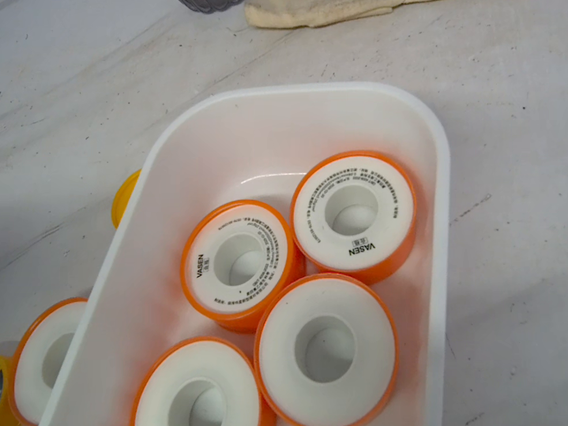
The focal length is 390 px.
Splitting the image with a vertical line between the orange-white spool located at [353, 209] and the labelled orange spool located at [241, 255], is the orange-white spool located at [353, 209] in the right or left part?
right
If something is placed just right of the labelled orange spool located at [241, 255] in the picture, is it on the side of the labelled orange spool located at [241, 255] that faces the orange-white spool located at [353, 209]?
yes
